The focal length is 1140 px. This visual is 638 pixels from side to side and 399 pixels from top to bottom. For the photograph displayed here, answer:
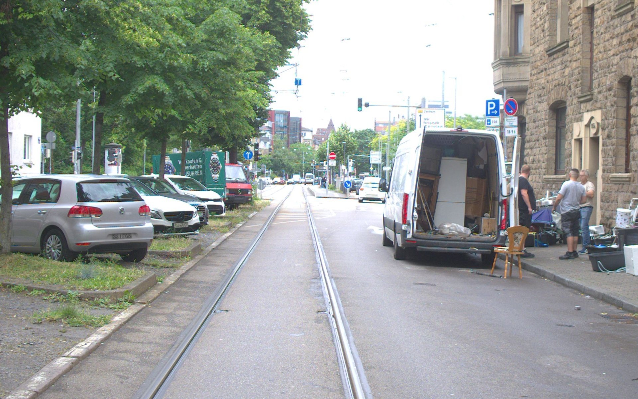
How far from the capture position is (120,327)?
36.9 feet

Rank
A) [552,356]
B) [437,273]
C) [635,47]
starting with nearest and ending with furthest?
1. [552,356]
2. [437,273]
3. [635,47]

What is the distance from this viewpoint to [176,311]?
42.3 feet

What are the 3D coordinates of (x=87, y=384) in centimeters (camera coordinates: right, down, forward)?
(-167, 137, 829)

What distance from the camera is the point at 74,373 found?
8615 millimetres

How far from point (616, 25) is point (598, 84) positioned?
7.65ft

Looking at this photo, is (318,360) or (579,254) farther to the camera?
(579,254)

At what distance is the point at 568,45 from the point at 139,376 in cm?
2364

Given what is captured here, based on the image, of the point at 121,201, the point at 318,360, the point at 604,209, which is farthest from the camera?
the point at 604,209

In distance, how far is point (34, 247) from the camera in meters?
18.6

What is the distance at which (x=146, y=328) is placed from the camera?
37.4ft

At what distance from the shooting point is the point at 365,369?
9348mm

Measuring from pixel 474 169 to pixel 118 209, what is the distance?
7626mm

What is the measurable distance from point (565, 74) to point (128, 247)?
52.8 feet

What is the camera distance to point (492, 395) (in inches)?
328

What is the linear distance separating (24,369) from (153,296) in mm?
5280

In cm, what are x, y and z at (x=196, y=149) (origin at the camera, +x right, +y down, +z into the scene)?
(-431, -165, 4086)

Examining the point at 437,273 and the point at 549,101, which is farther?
the point at 549,101

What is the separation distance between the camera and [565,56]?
30697 millimetres

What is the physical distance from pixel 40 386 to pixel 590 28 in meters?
21.6

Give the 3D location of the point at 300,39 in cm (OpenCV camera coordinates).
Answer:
(-73, -671, 4943)

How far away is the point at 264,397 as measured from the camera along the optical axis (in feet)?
26.4
